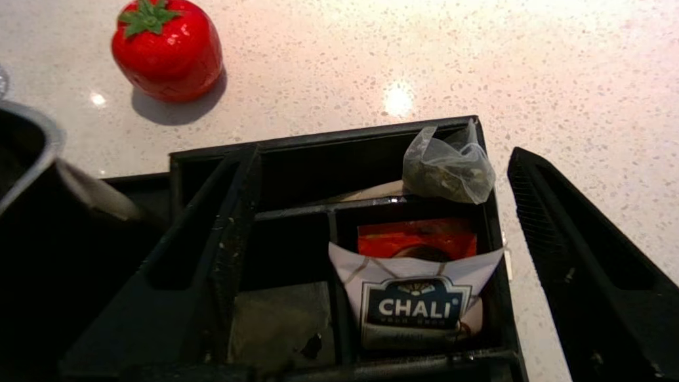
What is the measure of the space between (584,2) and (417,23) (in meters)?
0.141

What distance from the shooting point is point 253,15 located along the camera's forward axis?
0.364m

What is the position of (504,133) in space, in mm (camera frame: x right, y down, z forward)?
(120, -42, 306)

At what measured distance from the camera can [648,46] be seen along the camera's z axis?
1.073 ft

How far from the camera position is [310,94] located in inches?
13.16

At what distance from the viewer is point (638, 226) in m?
0.279

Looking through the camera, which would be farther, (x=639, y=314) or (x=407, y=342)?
(x=407, y=342)

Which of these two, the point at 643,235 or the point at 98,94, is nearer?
the point at 643,235

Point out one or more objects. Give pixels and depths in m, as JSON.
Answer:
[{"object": "black compartment box", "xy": [298, 268], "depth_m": 0.260}, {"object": "tea bag", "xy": [448, 167], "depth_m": 0.195}, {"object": "white CHALI sachet", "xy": [416, 303], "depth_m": 0.200}, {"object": "orange packet", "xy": [417, 237], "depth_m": 0.215}]

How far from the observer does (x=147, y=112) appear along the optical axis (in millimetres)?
346

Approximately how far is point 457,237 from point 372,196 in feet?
0.156

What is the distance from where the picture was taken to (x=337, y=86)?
0.333 m

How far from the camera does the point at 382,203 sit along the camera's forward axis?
8.43 inches

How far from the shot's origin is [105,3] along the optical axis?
1.281 ft

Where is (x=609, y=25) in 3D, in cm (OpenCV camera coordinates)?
(21.9, -13.5, 33.4)

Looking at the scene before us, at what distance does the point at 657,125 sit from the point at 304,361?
298mm

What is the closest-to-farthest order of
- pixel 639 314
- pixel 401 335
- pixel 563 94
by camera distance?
pixel 639 314, pixel 401 335, pixel 563 94

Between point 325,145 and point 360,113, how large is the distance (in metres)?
0.109
